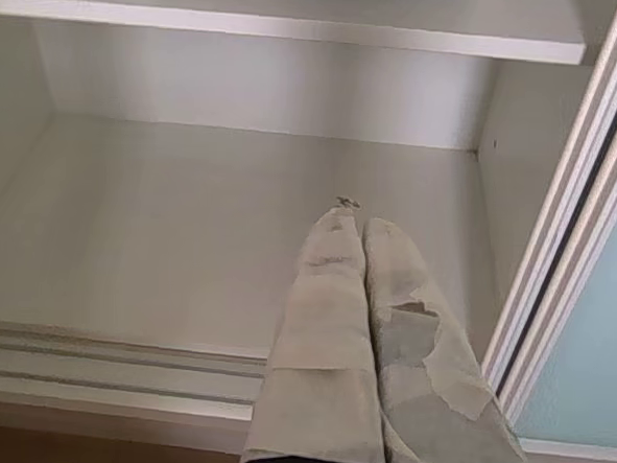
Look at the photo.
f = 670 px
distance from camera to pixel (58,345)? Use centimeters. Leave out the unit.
84.2
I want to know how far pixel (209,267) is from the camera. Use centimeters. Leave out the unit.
93.9
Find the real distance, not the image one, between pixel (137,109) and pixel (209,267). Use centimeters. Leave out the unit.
37.8
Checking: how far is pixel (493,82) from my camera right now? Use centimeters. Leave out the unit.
105.8
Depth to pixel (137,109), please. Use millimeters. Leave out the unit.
1167
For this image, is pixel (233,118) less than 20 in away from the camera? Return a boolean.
False
